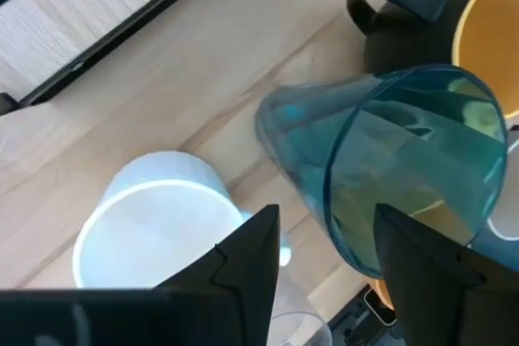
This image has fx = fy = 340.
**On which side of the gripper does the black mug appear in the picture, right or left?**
right

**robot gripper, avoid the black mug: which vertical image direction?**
down

